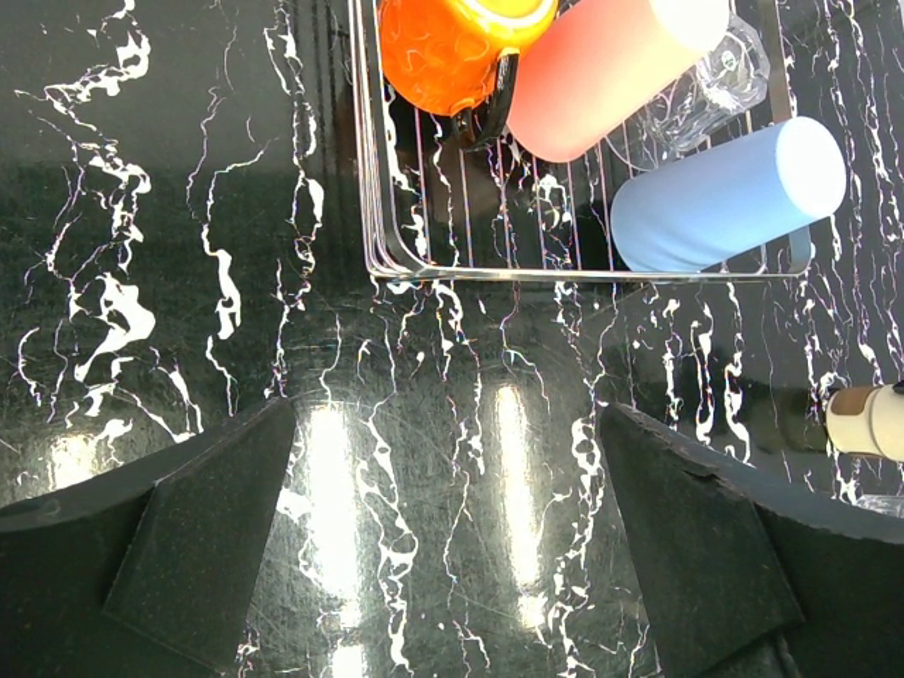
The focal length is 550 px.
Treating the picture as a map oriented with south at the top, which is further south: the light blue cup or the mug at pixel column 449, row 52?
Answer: The mug.
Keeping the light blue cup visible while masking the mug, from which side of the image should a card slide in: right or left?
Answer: Left.
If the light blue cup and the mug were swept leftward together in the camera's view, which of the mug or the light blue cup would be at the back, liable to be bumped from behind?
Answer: The light blue cup.
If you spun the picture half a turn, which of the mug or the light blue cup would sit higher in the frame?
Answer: The light blue cup.
